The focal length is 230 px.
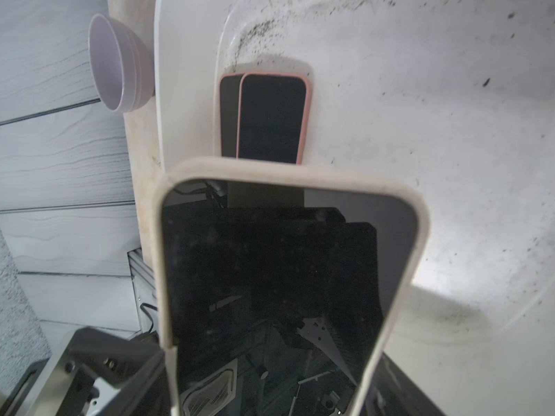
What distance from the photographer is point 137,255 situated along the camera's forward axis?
0.633 meters

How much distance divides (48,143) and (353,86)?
2.055 feet

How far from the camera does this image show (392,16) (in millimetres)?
177

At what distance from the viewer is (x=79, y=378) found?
16.0 centimetres

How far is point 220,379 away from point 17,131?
65.6cm

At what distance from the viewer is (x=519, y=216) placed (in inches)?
6.30

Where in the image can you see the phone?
(275,281)

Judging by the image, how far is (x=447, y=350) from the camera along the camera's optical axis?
203 millimetres

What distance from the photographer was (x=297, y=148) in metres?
0.244

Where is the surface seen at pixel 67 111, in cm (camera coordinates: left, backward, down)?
(45.0, -49.0, -19.2)

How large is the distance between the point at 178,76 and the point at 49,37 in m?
0.408

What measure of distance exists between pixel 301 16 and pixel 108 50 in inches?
12.58

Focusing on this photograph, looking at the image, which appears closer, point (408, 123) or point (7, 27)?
point (408, 123)

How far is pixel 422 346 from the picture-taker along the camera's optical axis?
21.6cm

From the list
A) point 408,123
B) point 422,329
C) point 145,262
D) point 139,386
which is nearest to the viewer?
point 139,386

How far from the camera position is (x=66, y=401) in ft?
0.490

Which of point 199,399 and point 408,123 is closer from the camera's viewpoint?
point 199,399

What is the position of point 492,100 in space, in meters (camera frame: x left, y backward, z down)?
(-0.137, -0.156, -0.064)
